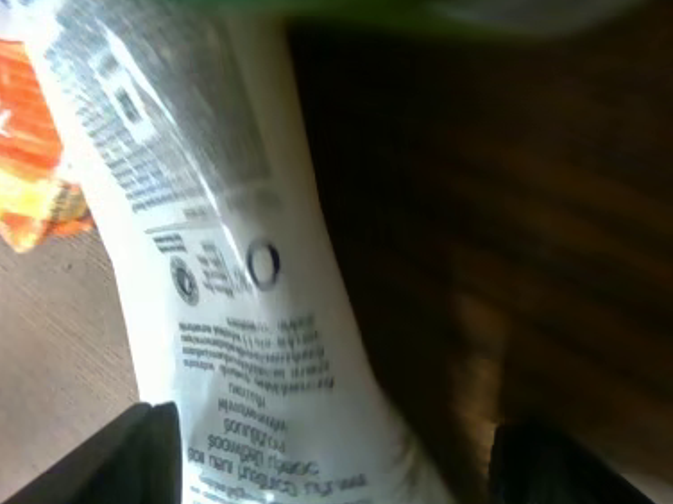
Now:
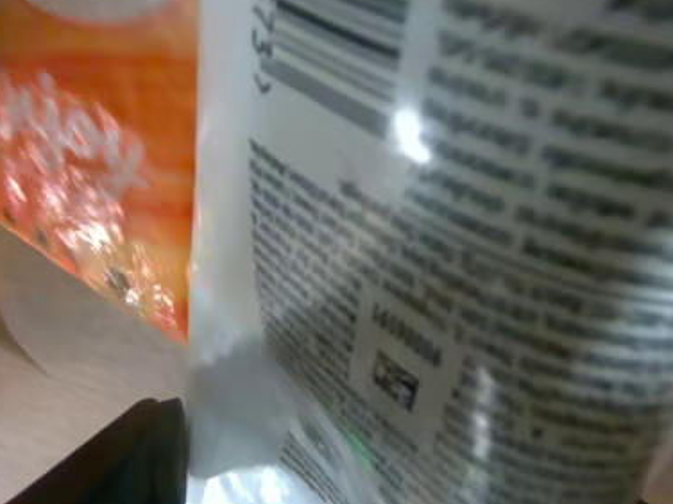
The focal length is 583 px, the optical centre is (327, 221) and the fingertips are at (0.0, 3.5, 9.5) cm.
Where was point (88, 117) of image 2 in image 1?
out of view
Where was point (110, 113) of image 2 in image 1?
out of view
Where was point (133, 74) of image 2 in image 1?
[9, 69]
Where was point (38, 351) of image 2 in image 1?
out of view
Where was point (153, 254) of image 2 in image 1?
[4, 180]
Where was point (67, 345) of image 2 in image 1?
out of view
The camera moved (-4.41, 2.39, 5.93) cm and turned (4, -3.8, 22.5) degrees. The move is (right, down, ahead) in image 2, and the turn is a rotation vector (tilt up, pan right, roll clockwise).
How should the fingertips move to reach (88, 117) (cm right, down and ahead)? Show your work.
Match in image 1: out of view, so can't triangulate
Estimated depth ≈ 8.7 cm
Right of the camera = (x - centre x) × depth / focal length = (88 - 327) × 8.7 / 583 = -3.6 cm
Down from the camera = (y - centre y) × depth / focal length = (117 - 221) × 8.7 / 583 = -1.6 cm
Offset = (right, down, depth) - fingertips = (-3.6, -1.6, 8.7) - (0.0, 3.5, 9.5) = (-3.6, -5.1, -0.8) cm
Would closing now pinch that exact spot? no
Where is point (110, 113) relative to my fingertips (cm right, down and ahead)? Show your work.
Match in image 1: out of view, so can't triangulate
Estimated depth ≈ 8.5 cm
Right of the camera = (x - centre x) × depth / focal length = (110 - 327) × 8.5 / 583 = -3.2 cm
Down from the camera = (y - centre y) × depth / focal length = (113 - 221) × 8.5 / 583 = -1.6 cm
Offset = (right, down, depth) - fingertips = (-3.2, -1.6, 8.5) - (0.0, 3.5, 9.5) = (-3.2, -5.1, -1.0) cm
Would closing now pinch that exact spot? no
